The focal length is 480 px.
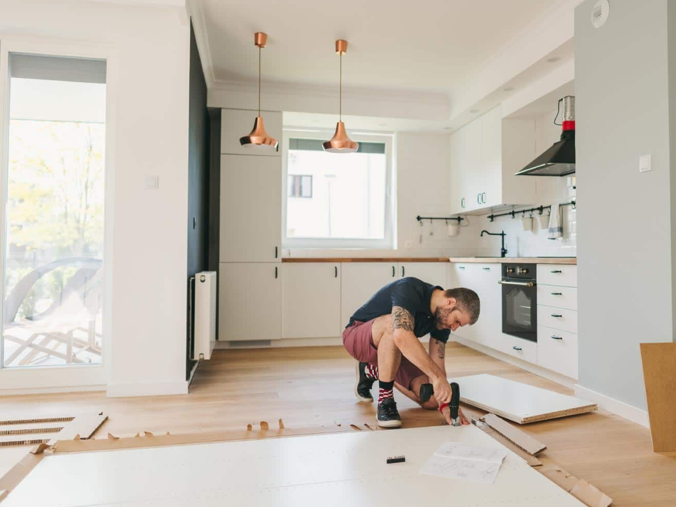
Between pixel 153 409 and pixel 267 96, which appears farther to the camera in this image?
pixel 267 96

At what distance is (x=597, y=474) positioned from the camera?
1862mm

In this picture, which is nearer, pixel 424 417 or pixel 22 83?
pixel 424 417

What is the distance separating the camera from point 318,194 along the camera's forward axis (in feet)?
17.9

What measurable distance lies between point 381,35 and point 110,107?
2.04 meters

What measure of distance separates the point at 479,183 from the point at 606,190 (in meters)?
2.15

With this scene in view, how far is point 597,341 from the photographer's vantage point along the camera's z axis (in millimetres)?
2751

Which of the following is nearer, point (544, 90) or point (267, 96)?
point (544, 90)

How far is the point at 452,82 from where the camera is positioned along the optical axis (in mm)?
4654

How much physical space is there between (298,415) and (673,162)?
230cm

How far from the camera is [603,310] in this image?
270 centimetres

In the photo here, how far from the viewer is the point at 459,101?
4.77 meters

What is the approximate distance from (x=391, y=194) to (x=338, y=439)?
3786 millimetres

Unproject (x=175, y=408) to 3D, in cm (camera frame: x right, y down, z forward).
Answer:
(-93, 89, 274)

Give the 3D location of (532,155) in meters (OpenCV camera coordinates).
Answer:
(1.82, -0.92, 4.42)

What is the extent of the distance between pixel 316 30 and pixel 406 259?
7.88 feet

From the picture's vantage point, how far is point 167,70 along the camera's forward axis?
3108mm

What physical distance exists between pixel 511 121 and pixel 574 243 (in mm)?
1268

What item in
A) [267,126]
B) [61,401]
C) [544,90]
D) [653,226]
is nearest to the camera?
[653,226]

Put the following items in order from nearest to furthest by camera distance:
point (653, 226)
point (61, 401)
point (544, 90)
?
point (653, 226)
point (61, 401)
point (544, 90)

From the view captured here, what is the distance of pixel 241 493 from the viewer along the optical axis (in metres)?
1.63

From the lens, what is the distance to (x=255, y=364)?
3939mm

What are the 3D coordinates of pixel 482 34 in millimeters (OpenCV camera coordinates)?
(1111, -1686, 3650)
